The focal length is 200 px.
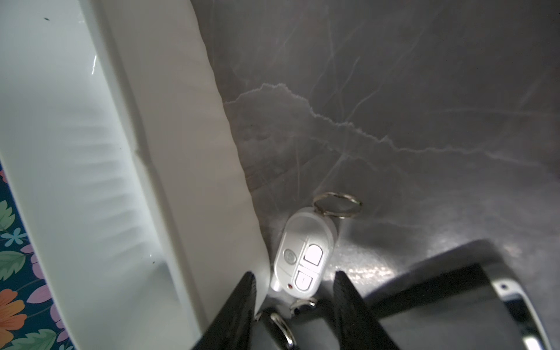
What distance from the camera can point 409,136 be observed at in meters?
0.089

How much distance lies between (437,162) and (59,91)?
0.274m

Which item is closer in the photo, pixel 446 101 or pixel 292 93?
pixel 446 101

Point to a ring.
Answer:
(316, 208)

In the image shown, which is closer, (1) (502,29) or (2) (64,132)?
(1) (502,29)

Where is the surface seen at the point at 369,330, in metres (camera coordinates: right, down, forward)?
(0.025, 0.046, 0.061)

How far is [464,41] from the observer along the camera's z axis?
76 mm

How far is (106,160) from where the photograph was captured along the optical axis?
0.184m

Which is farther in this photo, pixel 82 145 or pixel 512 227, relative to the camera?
pixel 82 145

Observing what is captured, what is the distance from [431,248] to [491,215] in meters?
0.026

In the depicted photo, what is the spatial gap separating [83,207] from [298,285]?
0.636 ft

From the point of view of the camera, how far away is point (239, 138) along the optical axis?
0.128 metres

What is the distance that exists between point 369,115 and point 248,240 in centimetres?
9.2

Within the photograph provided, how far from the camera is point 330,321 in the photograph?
11.1cm

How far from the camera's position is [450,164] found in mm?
85

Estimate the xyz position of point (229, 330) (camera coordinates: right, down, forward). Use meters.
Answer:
(-0.018, 0.046, 0.061)

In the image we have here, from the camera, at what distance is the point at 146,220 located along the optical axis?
19.4 centimetres

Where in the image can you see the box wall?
[181, 151]

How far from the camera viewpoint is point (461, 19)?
0.075m
